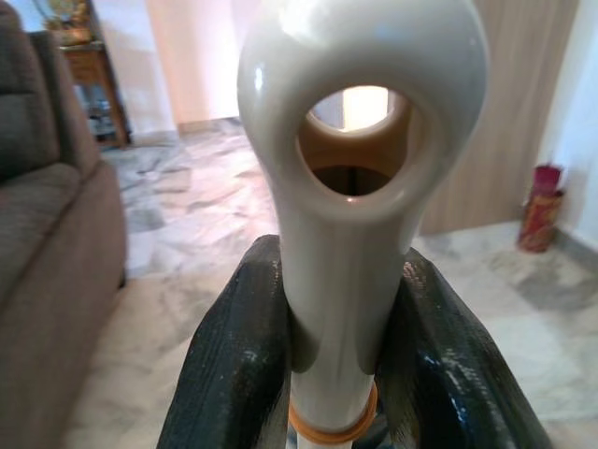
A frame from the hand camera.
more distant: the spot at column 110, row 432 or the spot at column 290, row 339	The spot at column 110, row 432
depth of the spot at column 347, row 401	8.6 centimetres
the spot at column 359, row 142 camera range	6.3 centimetres
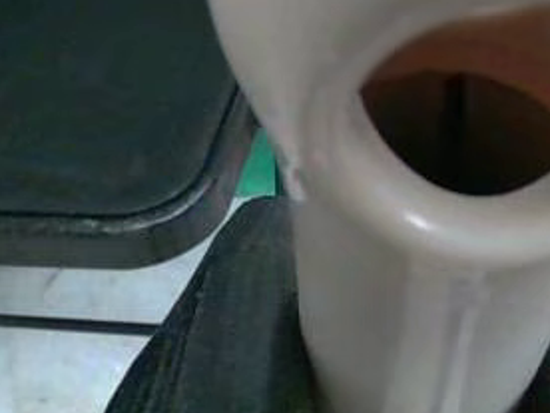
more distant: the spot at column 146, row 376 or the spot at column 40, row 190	The spot at column 40, row 190
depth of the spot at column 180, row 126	61.8 centimetres
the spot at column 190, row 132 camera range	61.1 centimetres
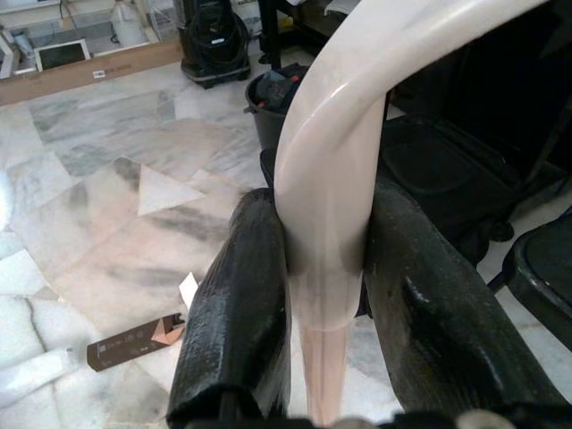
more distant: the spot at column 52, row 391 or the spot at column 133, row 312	The spot at column 133, row 312
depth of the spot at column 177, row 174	119.5 centimetres
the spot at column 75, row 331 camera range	83.2 centimetres
